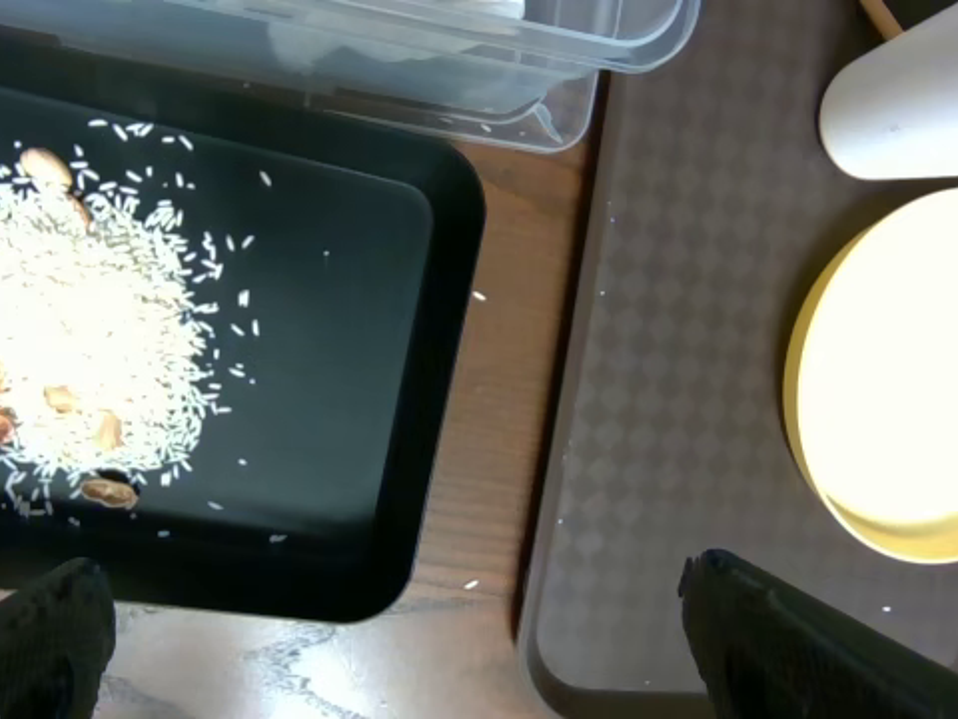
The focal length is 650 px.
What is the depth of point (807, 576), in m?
0.333
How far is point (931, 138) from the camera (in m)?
0.257
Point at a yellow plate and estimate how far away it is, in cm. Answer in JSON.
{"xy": [903, 382], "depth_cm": 32.9}
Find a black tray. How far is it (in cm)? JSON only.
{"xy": [354, 270], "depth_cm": 27.6}
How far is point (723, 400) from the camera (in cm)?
31.4
